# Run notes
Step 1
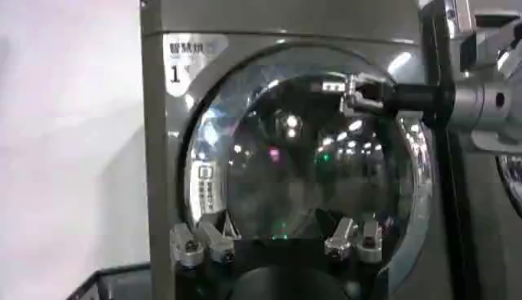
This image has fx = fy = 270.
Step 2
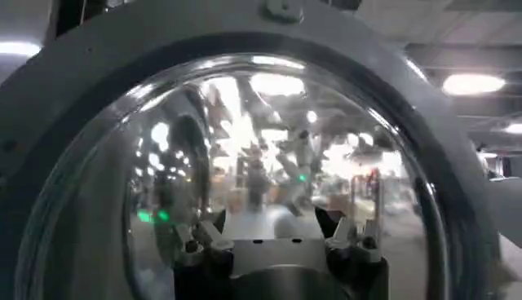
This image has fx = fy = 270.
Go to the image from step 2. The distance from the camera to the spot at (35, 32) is 11.8 inches.
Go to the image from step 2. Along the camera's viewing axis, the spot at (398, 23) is 176.5 inches out.
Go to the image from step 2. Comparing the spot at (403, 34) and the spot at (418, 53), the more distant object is the spot at (418, 53).
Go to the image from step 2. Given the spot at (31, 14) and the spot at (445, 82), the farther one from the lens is the spot at (445, 82).
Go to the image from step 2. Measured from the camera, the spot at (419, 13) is 164.7 inches away.
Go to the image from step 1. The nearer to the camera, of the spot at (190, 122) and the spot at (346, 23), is the spot at (190, 122).
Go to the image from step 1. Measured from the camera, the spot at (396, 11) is 26.5 inches away.
